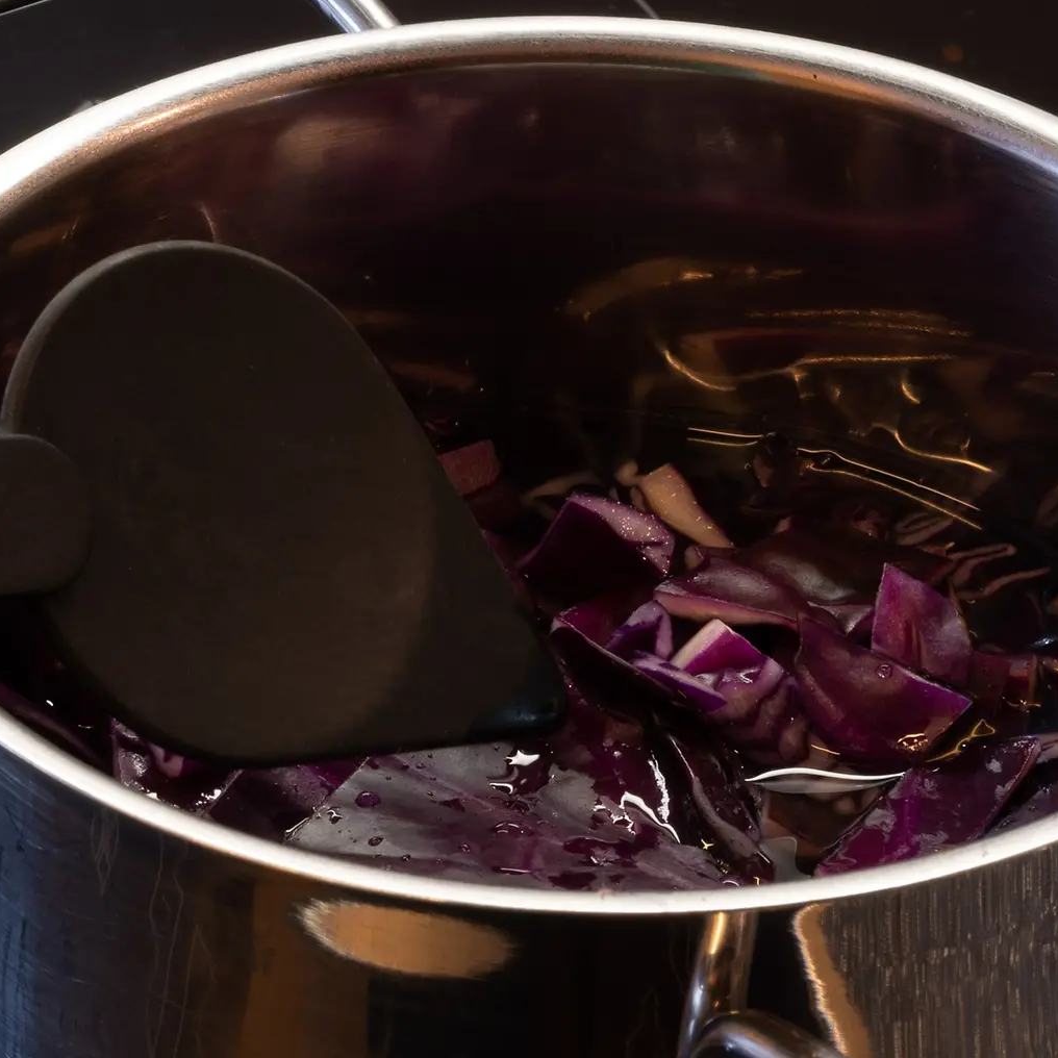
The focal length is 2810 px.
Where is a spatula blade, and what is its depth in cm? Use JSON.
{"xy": [266, 522], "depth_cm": 38.8}
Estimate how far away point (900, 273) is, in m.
0.456
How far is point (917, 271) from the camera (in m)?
0.454
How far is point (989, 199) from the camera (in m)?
0.435
